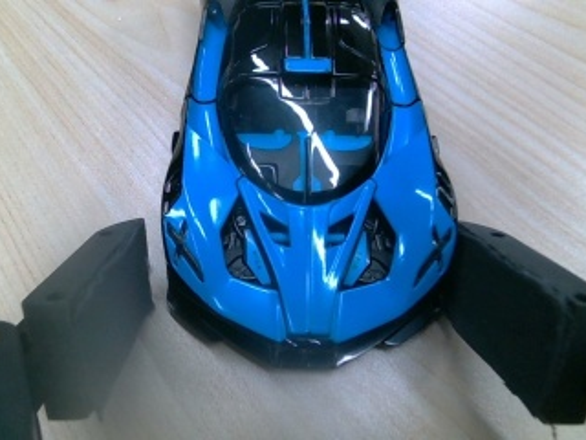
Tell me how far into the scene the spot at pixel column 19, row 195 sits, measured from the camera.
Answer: That's 11.5 cm.
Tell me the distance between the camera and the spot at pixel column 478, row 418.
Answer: The camera is 9.4 cm from the spot at pixel column 478, row 418.
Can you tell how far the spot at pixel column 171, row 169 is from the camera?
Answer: Roughly 8.4 cm.
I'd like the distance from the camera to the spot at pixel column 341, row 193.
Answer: Estimated at 7.9 cm.
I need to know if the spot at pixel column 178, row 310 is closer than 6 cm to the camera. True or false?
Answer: false
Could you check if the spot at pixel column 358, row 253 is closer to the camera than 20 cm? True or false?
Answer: true
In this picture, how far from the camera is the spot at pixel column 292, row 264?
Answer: Depth: 8.6 cm.
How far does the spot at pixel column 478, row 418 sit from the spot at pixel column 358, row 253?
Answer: roughly 5.0 cm
